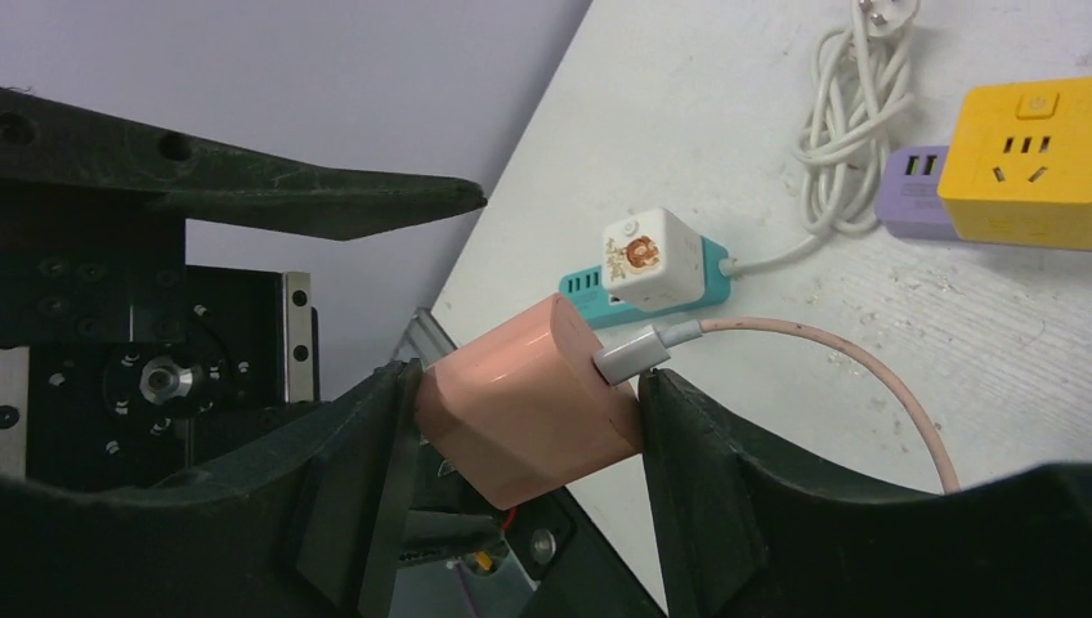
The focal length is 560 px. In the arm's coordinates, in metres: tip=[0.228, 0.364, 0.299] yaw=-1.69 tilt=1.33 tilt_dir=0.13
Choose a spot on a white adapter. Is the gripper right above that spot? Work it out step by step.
White adapter: pixel (653, 273)
Going straight down, the gripper lands at: (530, 376)
Offset right in the image ≈ -0.090 m (measured in the arm's xy plane; from this camera angle, the point appears right of the landing spot)
Offset up in the image ≈ 0.120 m
Image right, in the arm's axes = (cos(yaw), sin(yaw)) = (cos(-1.69), sin(-1.69)) = (-0.119, -0.993)
Image up, in the arm's axes = (-sin(yaw), cos(yaw)) = (0.993, -0.119)
Move = offset right · image right + offset up · image up = -0.090 · (-0.119, -0.993) + 0.120 · (0.993, -0.119) = (0.130, 0.075) m
New position = tip + move = (0.228, 0.364) + (0.130, 0.075) = (0.358, 0.439) m
Length of the move = √(0.130² + 0.075²) = 0.150 m
Lined up (within 0.02 m)? 0.150 ≥ 0.02, so no
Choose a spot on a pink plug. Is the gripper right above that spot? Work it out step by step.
Pink plug: pixel (524, 417)
Going straight down, the gripper lands at: (530, 376)
Offset right in the image ≈ 0.013 m
Offset up in the image ≈ -0.015 m
Image right, in the arm's axes = (cos(yaw), sin(yaw)) = (cos(-1.69), sin(-1.69)) = (-0.119, -0.993)
Image up, in the arm's axes = (-sin(yaw), cos(yaw)) = (0.993, -0.119)
Move = offset right · image right + offset up · image up = 0.013 · (-0.119, -0.993) + (-0.015) · (0.993, -0.119) = (-0.016, -0.011) m
New position = tip + move = (0.228, 0.364) + (-0.016, -0.011) = (0.212, 0.353) m
Length of the move = √((-0.016)² + (-0.011)²) = 0.019 m
Lined up (within 0.02 m)? 0.019 < 0.02, so yes
